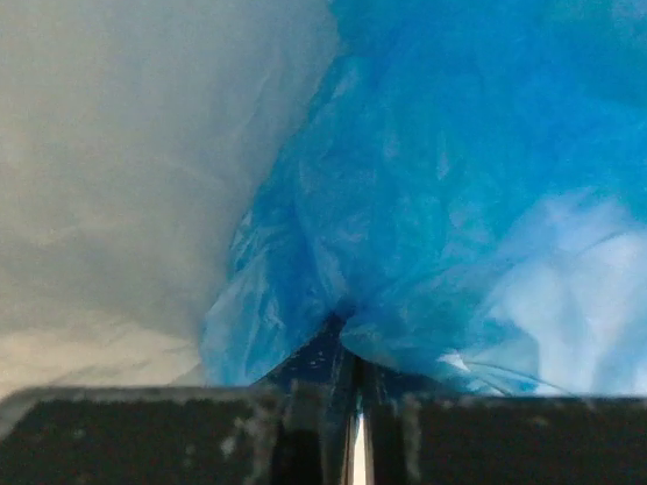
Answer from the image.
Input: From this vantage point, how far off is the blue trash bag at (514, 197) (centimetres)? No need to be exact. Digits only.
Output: 16
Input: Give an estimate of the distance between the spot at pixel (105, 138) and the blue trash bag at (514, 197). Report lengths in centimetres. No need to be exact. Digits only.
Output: 12
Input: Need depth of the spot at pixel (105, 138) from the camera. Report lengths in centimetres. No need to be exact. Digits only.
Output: 10
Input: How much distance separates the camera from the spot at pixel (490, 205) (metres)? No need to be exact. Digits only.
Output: 0.16
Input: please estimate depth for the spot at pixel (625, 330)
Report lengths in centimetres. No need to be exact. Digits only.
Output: 18
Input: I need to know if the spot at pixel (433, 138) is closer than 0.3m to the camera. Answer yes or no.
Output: yes
